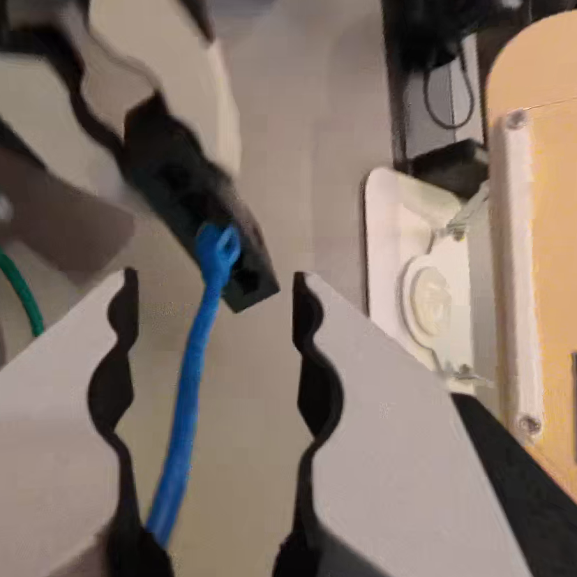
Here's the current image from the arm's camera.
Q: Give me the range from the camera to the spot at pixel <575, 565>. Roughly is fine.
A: It's about 7 centimeters away.
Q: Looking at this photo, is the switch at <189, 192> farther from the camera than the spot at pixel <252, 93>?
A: No.
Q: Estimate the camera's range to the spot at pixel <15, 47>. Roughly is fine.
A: Approximately 18 centimeters.
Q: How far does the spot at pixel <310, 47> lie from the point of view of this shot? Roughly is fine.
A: I'd estimate 47 centimeters.
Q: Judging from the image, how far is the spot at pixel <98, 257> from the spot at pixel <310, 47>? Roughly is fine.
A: I'd say 27 centimeters.
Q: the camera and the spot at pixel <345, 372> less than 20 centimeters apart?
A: Yes.
